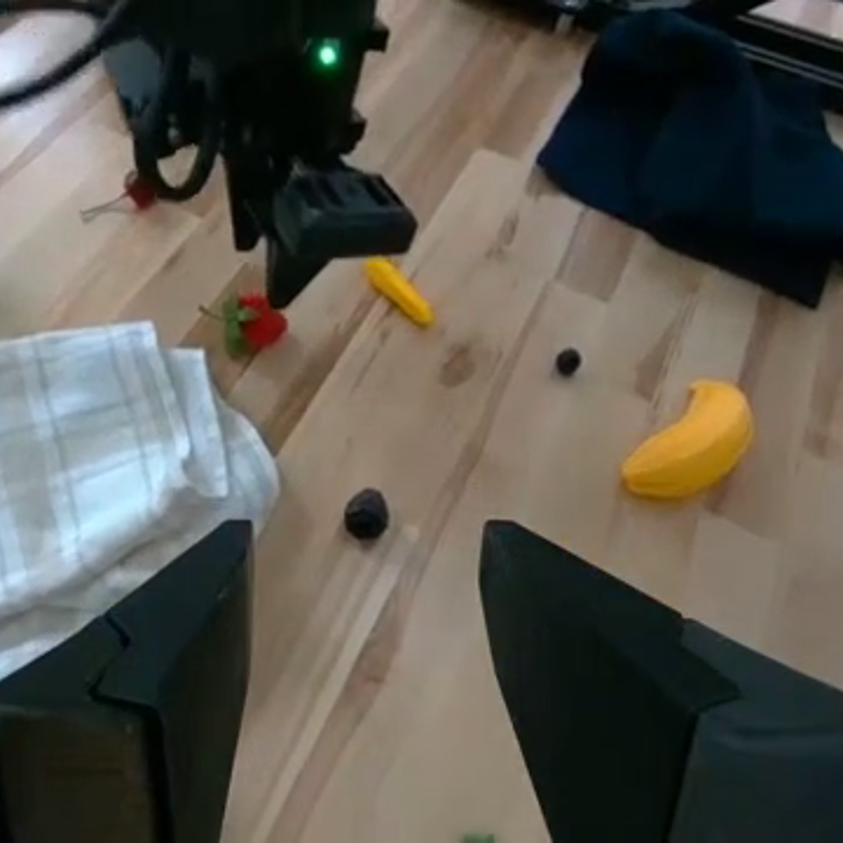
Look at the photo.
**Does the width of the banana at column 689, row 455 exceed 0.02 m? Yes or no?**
Yes.

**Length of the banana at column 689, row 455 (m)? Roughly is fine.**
It measures roughly 0.08 m.

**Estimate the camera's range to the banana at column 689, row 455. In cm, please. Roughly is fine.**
Roughly 40 cm.

